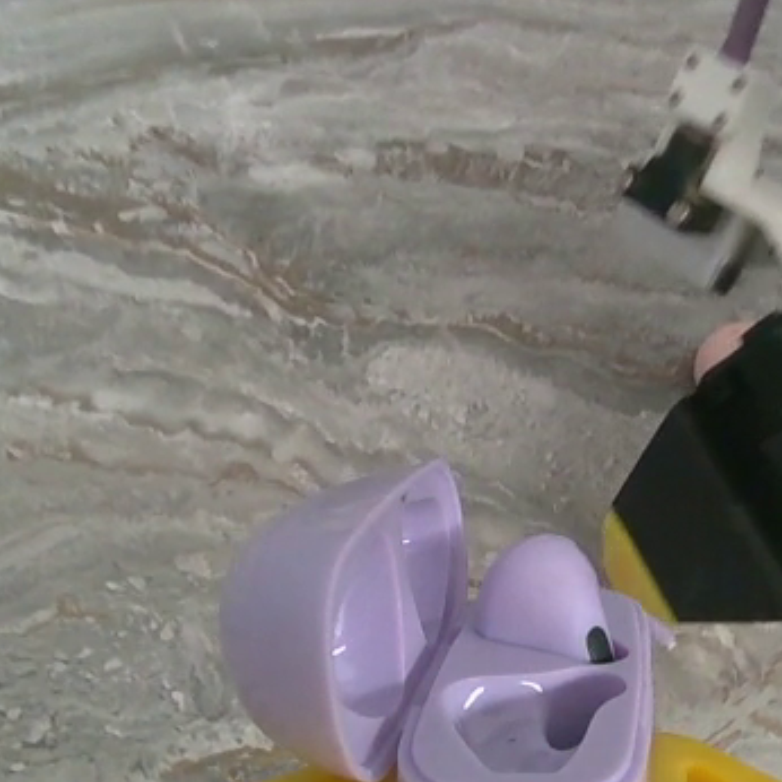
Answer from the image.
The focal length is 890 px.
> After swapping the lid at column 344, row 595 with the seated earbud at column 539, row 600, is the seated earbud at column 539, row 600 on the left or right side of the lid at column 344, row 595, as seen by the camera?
left
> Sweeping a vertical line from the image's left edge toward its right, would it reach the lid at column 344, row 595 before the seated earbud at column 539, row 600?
yes
